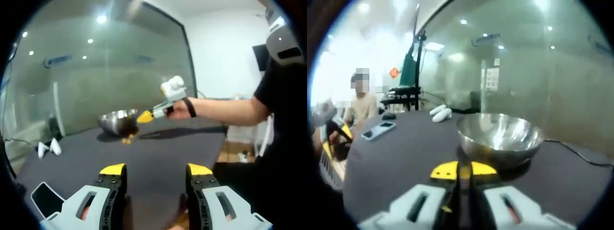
Question: What is the true 3D distance from the counter near x=402, y=149 to the stainless steel bowl near x=499, y=139, in m?
Answer: 0.267

Question: By how much does the camera's distance to point x=455, y=33 exceed its distance to the counter near x=402, y=149, in m?
Answer: 0.472

Question: If I drew a straight line from point x=455, y=33 to point x=434, y=161, how long would it be, in m?
Answer: 1.003

Question: From the camera's point of view, which is nearer: point x=434, y=161 or the stainless steel bowl near x=499, y=139?
Answer: point x=434, y=161

Question: How far is point x=462, y=154 from me, looking through this camera, in m?
Answer: 0.248

